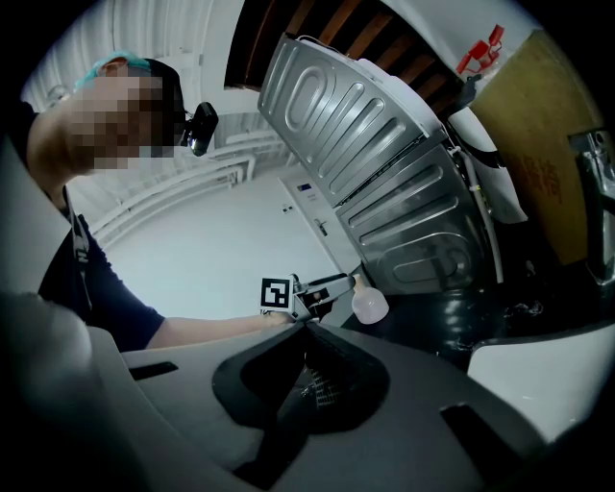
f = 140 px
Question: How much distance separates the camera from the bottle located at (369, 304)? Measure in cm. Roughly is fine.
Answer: 28 centimeters

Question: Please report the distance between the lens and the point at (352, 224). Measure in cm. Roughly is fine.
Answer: 63 centimeters

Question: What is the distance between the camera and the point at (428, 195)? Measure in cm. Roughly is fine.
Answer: 35 centimeters

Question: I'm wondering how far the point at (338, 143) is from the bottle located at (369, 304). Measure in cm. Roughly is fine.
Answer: 56 centimeters

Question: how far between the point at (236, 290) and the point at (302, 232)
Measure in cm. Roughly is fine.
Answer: 125 centimeters

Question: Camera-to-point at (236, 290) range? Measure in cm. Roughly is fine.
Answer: 164 centimeters

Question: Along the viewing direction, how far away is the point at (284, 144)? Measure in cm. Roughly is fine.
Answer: 218 centimeters

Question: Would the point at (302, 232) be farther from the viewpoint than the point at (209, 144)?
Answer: yes

